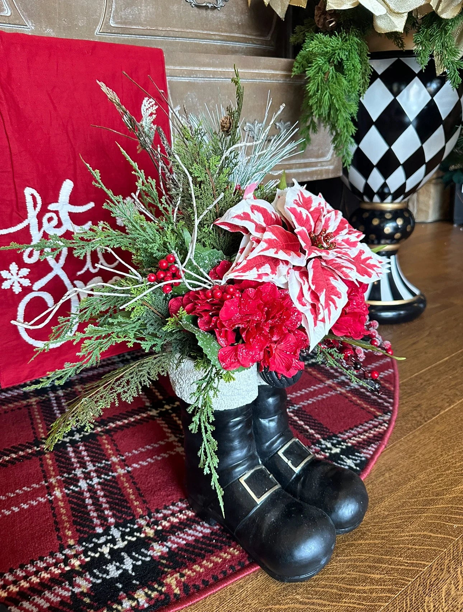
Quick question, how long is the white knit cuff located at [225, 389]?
close to 110mm

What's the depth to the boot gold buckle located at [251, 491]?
Estimated at 844mm.

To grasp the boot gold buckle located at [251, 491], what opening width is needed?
That'd be about 41mm.

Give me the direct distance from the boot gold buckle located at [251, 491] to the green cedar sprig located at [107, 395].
Just about 219mm.

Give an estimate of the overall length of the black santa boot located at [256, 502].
Best guess, 276mm.

